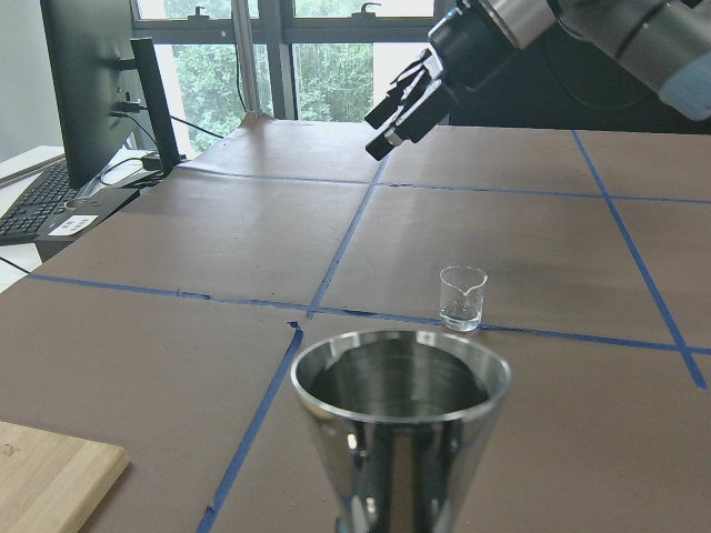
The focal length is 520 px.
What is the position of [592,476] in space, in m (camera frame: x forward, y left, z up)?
(0.405, -0.186, -0.163)

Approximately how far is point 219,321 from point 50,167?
1014 mm

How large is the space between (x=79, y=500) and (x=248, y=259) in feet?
1.28

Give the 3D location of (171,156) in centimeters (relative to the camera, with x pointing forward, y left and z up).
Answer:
(110.7, 39.5, 24.3)

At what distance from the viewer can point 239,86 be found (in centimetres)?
128.8

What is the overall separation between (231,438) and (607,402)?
1.113 ft

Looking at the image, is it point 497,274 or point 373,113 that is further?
point 497,274

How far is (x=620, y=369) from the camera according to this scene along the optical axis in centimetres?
51.0

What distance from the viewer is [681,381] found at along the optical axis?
493mm

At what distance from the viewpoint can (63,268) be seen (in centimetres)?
70.4

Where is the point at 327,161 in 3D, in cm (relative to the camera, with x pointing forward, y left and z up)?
(105.9, 5.9, 22.1)

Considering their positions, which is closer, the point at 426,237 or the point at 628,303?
the point at 628,303

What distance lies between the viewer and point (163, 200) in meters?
0.90

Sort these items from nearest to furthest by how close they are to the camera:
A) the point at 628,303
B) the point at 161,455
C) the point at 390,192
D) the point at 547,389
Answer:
the point at 161,455 < the point at 547,389 < the point at 628,303 < the point at 390,192

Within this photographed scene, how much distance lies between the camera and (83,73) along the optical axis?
847 mm

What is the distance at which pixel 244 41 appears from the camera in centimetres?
120.9

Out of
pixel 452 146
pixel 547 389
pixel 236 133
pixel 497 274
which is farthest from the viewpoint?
pixel 236 133

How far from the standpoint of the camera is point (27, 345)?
22.16 inches

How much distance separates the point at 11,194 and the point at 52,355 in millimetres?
839

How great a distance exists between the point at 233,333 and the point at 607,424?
38.1cm

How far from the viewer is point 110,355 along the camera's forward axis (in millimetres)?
545

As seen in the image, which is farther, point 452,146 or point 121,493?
point 452,146

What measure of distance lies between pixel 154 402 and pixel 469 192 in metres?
0.63
